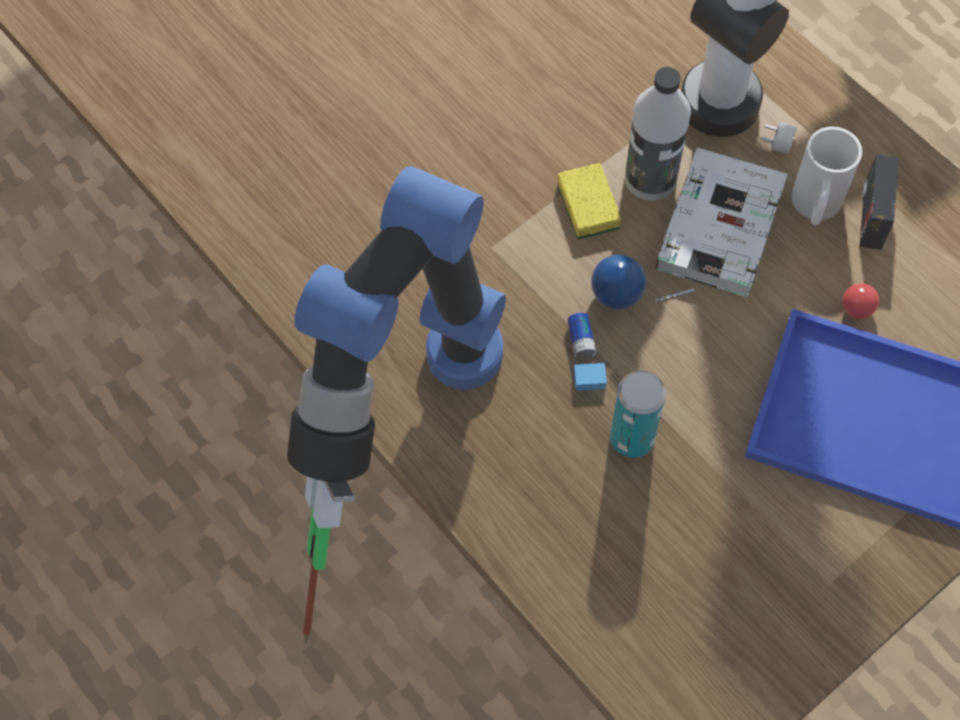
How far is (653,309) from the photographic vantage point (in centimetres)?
182.9

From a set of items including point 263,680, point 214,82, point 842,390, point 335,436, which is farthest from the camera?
point 263,680

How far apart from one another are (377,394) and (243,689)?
3.201 ft

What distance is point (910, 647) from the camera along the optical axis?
8.447 feet

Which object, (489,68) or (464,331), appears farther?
(489,68)

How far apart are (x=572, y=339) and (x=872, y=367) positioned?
36.2 cm

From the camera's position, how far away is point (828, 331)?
1808 millimetres

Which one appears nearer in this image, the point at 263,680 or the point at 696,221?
the point at 696,221

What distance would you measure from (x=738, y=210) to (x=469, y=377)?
408 millimetres

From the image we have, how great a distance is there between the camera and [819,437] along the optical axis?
5.736 feet

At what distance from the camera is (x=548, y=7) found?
2.035m

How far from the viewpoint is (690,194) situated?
1870 mm

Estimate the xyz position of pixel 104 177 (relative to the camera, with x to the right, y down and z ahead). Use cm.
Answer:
(-76.1, -37.0, 301.6)

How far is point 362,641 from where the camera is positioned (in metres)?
2.590

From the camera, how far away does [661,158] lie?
1.811 metres

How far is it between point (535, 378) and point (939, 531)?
498 mm

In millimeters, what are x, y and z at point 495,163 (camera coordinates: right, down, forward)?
(20, -254, 1925)
